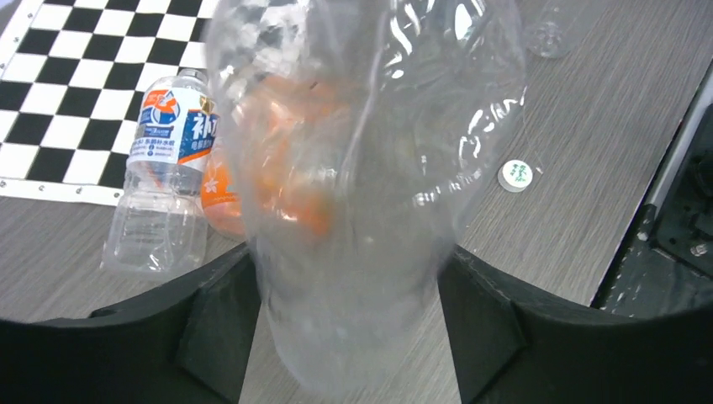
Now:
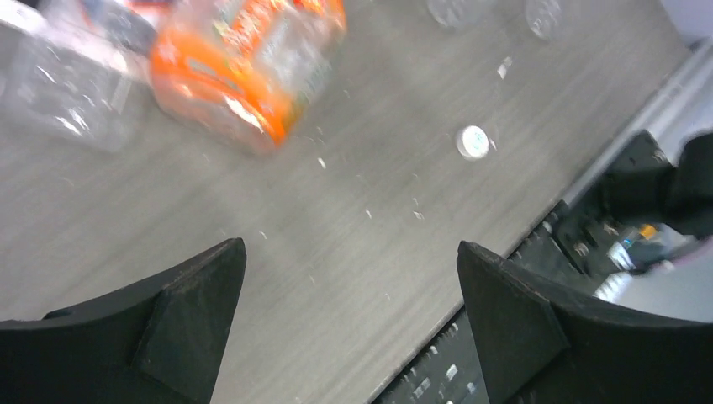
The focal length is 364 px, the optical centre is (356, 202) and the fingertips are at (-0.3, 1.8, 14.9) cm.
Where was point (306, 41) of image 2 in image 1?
[327, 143]
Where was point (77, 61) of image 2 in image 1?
[152, 217]
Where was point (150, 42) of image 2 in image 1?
[200, 184]
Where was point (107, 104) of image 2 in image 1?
[175, 243]
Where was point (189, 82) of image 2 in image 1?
[232, 205]
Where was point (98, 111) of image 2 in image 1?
[170, 250]
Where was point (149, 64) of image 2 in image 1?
[201, 201]
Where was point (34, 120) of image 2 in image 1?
[127, 271]
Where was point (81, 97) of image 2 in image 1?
[158, 243]
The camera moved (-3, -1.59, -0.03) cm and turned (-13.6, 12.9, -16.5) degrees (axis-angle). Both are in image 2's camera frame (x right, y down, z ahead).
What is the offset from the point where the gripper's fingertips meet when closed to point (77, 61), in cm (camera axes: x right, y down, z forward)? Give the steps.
Same point in image 1: (152, 217)
Lens distortion: small
Corrected for the turn = (152, 217) rotated by (13.6, -12.9, 16.5) degrees = (34, 39)
Disparity in x = 34 - 77 = -43 px
Pixels from centre = 34 - 356 = -322 px
Depth = (focal length × move right - pixels from centre × move ahead) / disparity = (364 × (-3) - (-322) × (-0.03)) / (-43) = (-1092 - 9.66) / (-43) = -1101.66 / (-43) = 25.6 cm
Right of the camera ≈ -19.9 cm
Down from the camera ≈ -10.0 cm
Offset = (right, down, depth) - fingertips = (-19.9, -10.0, 25.6) - (-0.3, 1.8, 14.9) = (-19.6, -11.8, 10.7) cm
Is that point where the fingertips would close? no
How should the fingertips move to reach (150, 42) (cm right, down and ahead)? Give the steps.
Same point in image 1: (200, 184)
Lens distortion: small
Corrected for the turn = (200, 184) rotated by (13.6, -12.9, 16.5) degrees = (106, 19)
Disparity in x = 106 - 150 = -44 px
Pixels from centre = 106 - 356 = -250 px
Depth = (focal length × move right - pixels from centre × move ahead) / disparity = (364 × (-3) - (-250) × (-0.03)) / (-44) = (-1092 - 7.5) / (-44) = -1099.5 / (-44) = 25.0 cm
Right of the camera ≈ -14.4 cm
Down from the camera ≈ -11.1 cm
Offset = (right, down, depth) - fingertips = (-14.4, -11.1, 25.0) - (-0.3, 1.8, 14.9) = (-14.1, -12.9, 10.1) cm
Is that point where the fingertips would close? no
